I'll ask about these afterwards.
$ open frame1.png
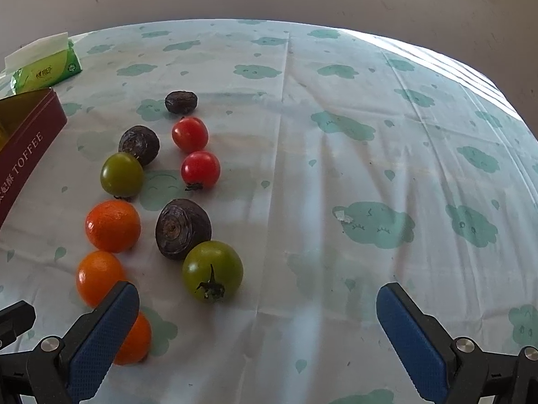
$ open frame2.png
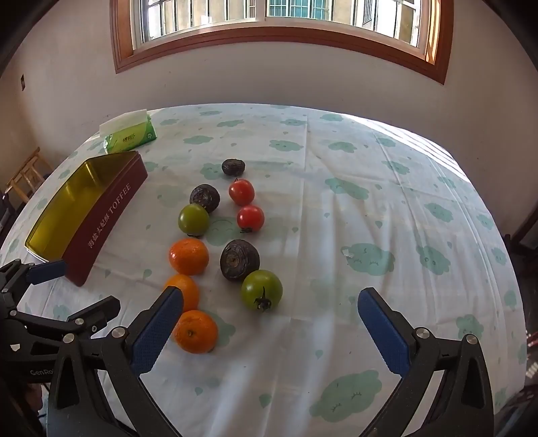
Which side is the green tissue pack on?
left
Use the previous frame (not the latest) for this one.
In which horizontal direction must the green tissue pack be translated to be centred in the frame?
right
